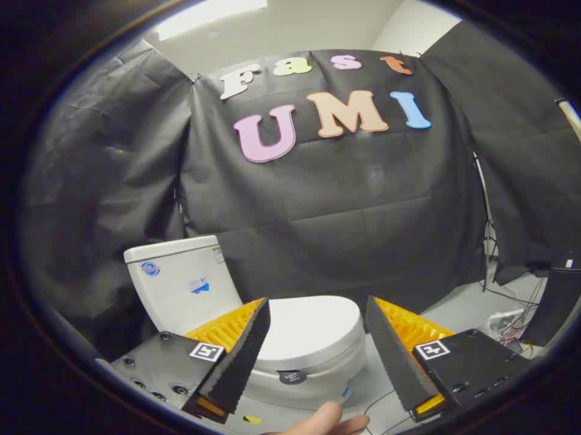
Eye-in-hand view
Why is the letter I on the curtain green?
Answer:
The letter I is actually blue, not green.
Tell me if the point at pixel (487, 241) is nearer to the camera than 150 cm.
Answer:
yep
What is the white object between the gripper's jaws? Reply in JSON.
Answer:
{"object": "toilet"}
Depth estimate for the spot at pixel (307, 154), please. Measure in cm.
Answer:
82.1 cm
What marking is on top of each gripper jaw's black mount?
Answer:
Each has a square black-and-white fiducial marker.
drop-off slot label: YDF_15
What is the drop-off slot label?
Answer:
It's YDF_15.
